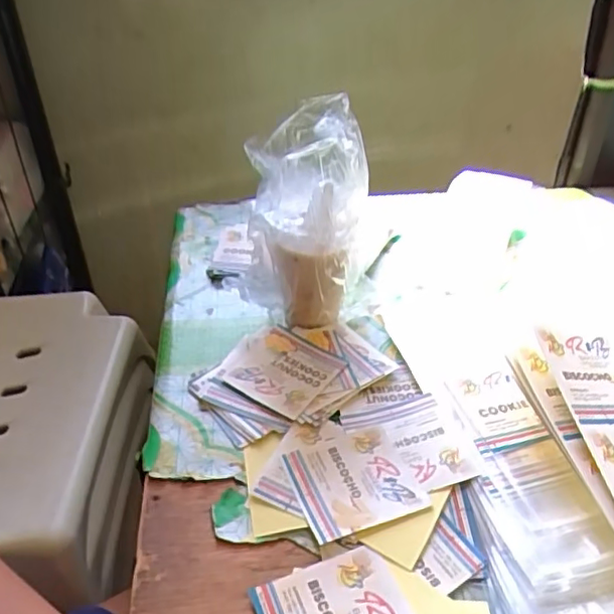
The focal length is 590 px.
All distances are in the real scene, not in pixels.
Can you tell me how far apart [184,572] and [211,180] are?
748 mm

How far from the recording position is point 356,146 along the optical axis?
1.227ft

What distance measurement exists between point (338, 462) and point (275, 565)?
7.6cm

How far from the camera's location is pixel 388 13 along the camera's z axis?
682 millimetres

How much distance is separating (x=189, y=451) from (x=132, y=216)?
2.415 feet

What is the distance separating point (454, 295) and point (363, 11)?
32.9 cm

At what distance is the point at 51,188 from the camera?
95.5 cm

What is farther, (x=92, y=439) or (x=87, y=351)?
(x=87, y=351)

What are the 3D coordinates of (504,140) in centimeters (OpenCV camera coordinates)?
(35.7, -30.1, 106.8)

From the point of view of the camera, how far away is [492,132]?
1.049 metres

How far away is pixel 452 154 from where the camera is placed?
1.065 metres

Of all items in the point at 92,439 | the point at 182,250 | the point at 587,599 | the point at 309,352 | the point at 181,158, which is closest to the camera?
the point at 587,599

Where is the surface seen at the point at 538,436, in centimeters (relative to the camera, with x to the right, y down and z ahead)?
(15.1, 8.5, 38.6)

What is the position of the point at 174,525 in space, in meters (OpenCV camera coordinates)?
(-0.078, 0.128, 0.347)

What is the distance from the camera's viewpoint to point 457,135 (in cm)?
102.7

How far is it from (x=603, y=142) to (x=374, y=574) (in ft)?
1.905

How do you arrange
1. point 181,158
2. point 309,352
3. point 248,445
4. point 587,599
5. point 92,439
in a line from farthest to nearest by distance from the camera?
point 181,158
point 92,439
point 309,352
point 248,445
point 587,599

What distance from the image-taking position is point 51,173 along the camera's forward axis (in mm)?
933

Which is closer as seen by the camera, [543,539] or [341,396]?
[543,539]

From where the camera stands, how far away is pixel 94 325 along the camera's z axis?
0.620 metres

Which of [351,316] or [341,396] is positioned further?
[351,316]

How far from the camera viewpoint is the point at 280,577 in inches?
12.71

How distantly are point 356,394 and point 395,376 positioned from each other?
35 millimetres
